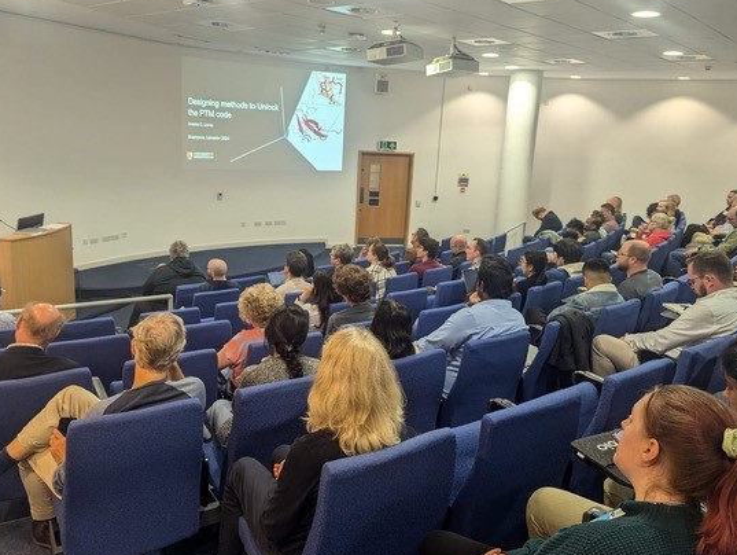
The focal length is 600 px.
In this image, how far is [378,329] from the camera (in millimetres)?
3256

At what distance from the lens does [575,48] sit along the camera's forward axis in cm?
878

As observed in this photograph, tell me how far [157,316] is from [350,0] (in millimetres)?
4689

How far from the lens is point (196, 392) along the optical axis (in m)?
2.78

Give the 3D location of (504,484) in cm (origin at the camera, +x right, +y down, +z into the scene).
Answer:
(52, 79, 230)

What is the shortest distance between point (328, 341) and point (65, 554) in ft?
4.39

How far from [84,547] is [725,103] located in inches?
536

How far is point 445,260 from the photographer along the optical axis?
886cm

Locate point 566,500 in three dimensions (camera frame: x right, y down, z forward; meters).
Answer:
(0.71, 0.80, 2.17)

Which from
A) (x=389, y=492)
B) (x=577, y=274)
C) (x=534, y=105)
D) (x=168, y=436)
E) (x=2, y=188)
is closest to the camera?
(x=389, y=492)

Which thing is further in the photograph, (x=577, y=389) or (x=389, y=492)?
(x=577, y=389)

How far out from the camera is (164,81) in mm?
10546

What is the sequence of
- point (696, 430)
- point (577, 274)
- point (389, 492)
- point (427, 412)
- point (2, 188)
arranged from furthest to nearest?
point (2, 188) → point (577, 274) → point (427, 412) → point (389, 492) → point (696, 430)

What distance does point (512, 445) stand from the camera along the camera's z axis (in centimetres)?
224

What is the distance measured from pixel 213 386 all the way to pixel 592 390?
82.1 inches

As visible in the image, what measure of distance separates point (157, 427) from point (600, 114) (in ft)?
44.3

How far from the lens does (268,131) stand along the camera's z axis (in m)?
12.1

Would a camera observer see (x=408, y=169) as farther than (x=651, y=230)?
Yes

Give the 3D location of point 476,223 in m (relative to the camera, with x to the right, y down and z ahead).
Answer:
(2.61, -1.31, 14.36)

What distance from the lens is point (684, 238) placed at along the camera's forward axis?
9377 millimetres

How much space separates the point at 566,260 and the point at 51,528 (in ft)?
18.8

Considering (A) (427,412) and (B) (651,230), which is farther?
(B) (651,230)

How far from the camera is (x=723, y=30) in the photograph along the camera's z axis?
6841mm
